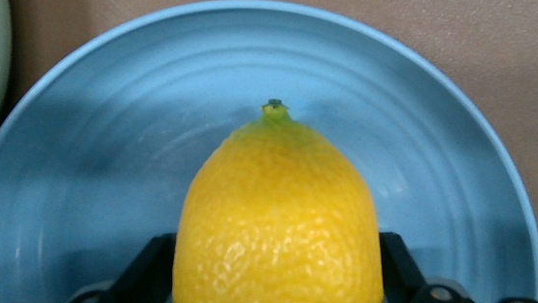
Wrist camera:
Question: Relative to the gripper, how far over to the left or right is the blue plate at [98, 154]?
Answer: It comes to 6.4 centimeters to the left.

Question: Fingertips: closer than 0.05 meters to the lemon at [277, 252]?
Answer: No.

